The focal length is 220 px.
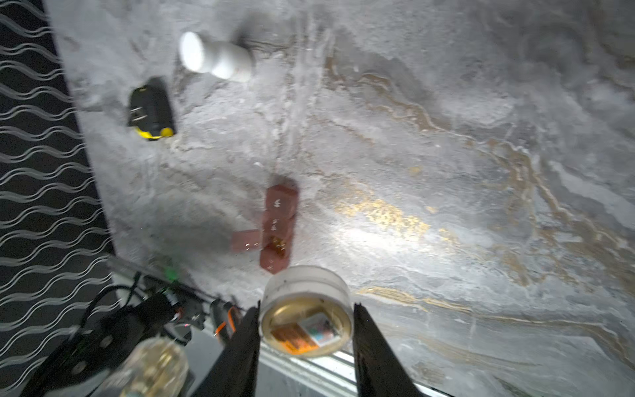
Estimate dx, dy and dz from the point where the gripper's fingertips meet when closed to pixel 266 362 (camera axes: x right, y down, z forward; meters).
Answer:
(-0.069, 0.227, 0.294)

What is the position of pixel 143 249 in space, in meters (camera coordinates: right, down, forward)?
(-0.379, 0.124, 0.516)

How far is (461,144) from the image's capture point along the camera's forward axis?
191 mm

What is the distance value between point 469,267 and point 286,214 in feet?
0.63

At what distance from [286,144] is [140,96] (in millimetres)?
247

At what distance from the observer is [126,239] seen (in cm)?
54.5

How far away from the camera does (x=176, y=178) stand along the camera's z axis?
1.285 ft

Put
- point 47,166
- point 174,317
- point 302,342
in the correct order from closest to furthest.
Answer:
point 302,342, point 174,317, point 47,166

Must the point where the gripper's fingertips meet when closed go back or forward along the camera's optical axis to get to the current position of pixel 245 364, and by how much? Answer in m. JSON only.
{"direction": "back", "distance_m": 0.023}

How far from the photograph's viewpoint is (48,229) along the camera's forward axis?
525mm

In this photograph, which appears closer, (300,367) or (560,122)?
(560,122)

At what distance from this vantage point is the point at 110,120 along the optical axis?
44.9 cm

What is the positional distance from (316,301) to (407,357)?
0.26 m

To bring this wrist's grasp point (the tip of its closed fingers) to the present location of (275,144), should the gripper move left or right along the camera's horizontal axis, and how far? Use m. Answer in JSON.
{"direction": "left", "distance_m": 0.038}

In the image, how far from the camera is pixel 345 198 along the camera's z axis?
0.25 m

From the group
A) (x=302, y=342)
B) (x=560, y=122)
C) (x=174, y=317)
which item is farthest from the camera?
(x=174, y=317)

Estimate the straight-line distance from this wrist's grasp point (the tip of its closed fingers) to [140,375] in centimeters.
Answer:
15.0

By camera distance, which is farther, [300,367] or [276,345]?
[300,367]

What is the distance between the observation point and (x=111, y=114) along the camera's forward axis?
17.39 inches

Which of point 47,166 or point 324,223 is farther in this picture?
point 47,166

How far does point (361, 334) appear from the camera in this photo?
0.08m

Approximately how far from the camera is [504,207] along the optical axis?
0.19 metres

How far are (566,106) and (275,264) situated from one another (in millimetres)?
304

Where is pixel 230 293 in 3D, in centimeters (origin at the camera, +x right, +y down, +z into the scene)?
(-13.8, 17.0, 40.0)

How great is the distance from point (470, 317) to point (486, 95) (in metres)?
0.20

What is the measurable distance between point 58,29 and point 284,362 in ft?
2.49

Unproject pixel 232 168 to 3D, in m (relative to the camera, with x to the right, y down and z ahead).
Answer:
(-0.109, -0.034, 0.324)
